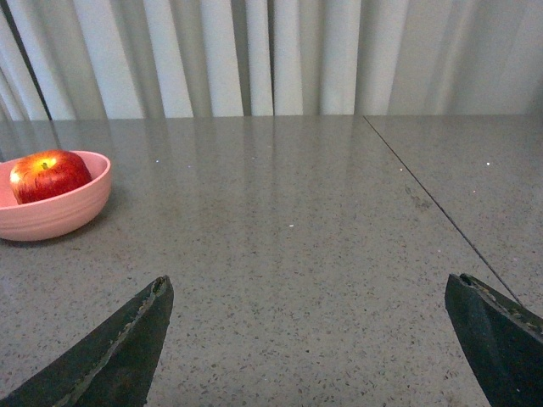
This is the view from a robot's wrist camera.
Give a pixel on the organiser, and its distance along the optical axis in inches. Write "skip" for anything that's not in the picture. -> skip
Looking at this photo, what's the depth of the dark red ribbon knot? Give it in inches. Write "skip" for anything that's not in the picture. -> skip
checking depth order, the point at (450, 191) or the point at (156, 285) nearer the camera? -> The point at (156, 285)
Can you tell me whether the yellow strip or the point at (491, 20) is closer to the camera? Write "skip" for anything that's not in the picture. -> skip
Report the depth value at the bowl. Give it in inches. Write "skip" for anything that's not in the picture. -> Approximately 11.2 inches
